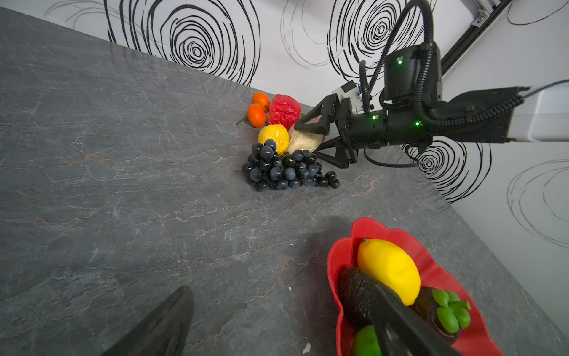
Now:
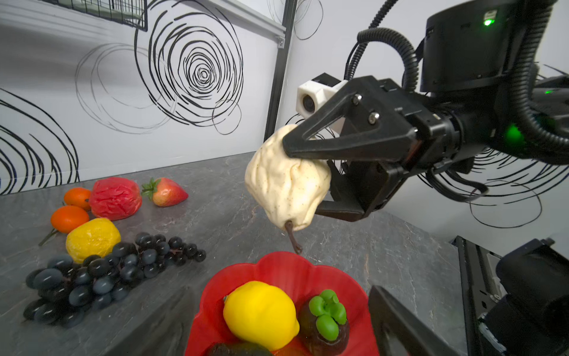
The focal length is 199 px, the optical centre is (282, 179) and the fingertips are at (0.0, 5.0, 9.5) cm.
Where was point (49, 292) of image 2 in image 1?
[261, 162]
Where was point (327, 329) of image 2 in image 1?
[448, 321]
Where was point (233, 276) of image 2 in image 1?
[372, 228]
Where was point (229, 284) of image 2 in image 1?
[368, 232]
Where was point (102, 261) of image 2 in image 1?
[292, 158]
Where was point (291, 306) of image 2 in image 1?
[419, 280]
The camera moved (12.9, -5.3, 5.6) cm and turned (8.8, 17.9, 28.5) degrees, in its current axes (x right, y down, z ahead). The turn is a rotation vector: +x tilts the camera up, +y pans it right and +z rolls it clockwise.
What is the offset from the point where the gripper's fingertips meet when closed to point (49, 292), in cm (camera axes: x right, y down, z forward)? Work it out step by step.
Same point in image 1: (261, 162)
Lens distortion: small
With the camera's turn undone = (261, 162) rotated by (-8.8, -17.9, -28.5) degrees = (198, 221)
Parallax in x = 198 - 49 = 149 px
Pixels from centre = 198 - 282 = -84 px
Depth = (focal length · move right - pixels from centre · move ahead) / parallax = (199 · 12.9 - (-84) · 5.6) / 149 = (2567.1 - (-470.4)) / 149 = 3037.5 / 149 = 20.4 cm
Right of the camera ≈ -24.0 cm
Down from the camera ≈ 10.8 cm
From the fingertips = (right, down, depth) - fingertips = (-24.0, 10.8, 20.4) - (0.0, 5.0, 9.5) = (-24.0, 5.8, 10.9) cm
Between the fingers? no
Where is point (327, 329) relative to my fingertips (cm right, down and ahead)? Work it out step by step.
Same point in image 1: (448, 321)
Lens distortion: small
With the camera's turn undone = (448, 321) rotated by (-8.8, -17.9, -28.5) degrees = (416, 259)
Parallax in x = 416 - 327 = 89 px
Pixels from centre = 416 - 282 = 134 px
Depth = (focal length · move right - pixels from centre · move ahead) / parallax = (199 · 12.9 - 134 · 5.6) / 89 = (2567.1 - 750.4) / 89 = 1816.7 / 89 = 20.4 cm
Right of the camera ≈ 4.5 cm
Down from the camera ≈ 14.3 cm
From the fingertips = (right, down, depth) - fingertips = (4.5, 14.3, 20.4) - (0.0, 5.0, 9.5) = (4.5, 9.3, 10.9) cm
Between the fingers? no
